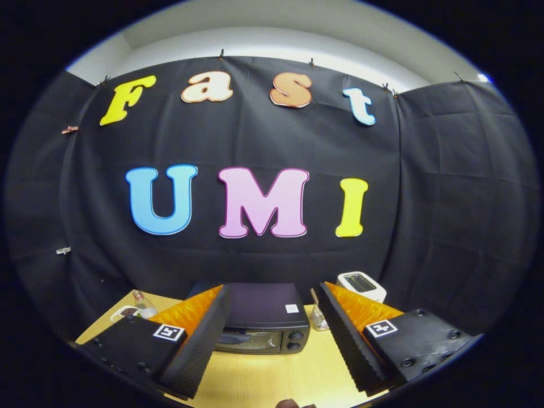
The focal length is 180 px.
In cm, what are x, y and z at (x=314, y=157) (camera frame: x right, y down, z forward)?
(17.3, -22.2, 71.7)

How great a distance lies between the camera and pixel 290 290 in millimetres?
486

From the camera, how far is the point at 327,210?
744mm

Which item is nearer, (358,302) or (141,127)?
(358,302)

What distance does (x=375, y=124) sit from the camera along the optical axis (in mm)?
757

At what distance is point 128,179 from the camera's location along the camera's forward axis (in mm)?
592

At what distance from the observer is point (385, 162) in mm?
781

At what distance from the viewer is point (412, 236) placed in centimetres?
74.5

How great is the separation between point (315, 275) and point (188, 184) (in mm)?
700

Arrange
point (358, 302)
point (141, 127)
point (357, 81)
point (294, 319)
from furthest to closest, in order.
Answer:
point (357, 81)
point (141, 127)
point (294, 319)
point (358, 302)

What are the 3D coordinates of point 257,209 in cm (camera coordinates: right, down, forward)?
(-5.5, 2.6, 69.7)

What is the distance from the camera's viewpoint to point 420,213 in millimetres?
715

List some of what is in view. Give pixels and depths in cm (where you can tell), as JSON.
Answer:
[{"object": "white pop-up toaster", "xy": [361, 285], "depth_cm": 52.6}, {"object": "dark toaster oven", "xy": [262, 317], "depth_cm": 34.9}, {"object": "clear bottle", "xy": [143, 306]}, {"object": "wooden table", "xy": [270, 379]}]

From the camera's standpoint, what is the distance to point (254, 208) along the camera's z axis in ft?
2.281

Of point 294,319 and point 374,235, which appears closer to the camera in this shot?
point 294,319

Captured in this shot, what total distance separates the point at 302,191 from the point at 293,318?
1.735 ft

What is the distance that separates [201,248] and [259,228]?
254mm

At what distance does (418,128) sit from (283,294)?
3.761 feet
